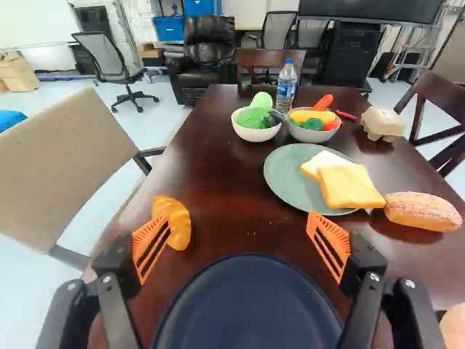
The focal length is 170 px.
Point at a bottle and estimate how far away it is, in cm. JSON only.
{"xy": [286, 86], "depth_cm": 58.1}
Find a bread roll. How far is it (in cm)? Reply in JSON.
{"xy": [421, 211], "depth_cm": 31.8}
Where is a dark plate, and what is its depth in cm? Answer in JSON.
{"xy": [246, 312], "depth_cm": 24.9}
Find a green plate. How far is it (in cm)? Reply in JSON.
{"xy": [288, 174], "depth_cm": 45.0}
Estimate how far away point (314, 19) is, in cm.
247.3
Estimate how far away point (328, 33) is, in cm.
267.5
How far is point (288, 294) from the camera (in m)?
0.262
